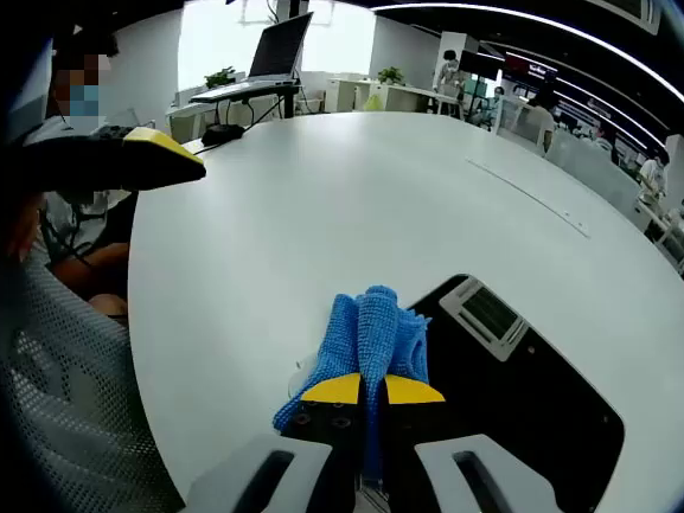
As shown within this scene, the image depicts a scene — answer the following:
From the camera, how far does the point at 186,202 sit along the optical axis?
10.59 inches

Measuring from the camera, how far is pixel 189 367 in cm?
12.4

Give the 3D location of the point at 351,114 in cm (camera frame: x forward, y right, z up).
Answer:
(71.1, 2.3, 45.7)

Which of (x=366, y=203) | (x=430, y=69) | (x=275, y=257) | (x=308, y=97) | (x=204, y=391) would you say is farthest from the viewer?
(x=430, y=69)

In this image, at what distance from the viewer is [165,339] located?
13.6 cm

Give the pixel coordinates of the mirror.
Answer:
[535, 391]

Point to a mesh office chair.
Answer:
(49, 379)

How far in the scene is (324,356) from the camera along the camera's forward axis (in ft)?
0.401

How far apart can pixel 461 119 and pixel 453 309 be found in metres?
4.339

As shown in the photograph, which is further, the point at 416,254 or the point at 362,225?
the point at 362,225

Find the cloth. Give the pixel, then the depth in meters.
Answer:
[371, 329], 0.114 meters

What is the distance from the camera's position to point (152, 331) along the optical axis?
0.139m

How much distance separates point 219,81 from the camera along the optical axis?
1879 millimetres

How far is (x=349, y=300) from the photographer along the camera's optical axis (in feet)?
0.470

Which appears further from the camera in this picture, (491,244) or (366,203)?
(366,203)

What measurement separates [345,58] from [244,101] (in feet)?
14.453

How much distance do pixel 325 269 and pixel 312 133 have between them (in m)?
0.416

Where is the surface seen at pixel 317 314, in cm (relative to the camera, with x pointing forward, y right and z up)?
(16.1, -1.7, -3.8)

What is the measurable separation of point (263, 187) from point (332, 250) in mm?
146

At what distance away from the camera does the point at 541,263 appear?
8.36 inches
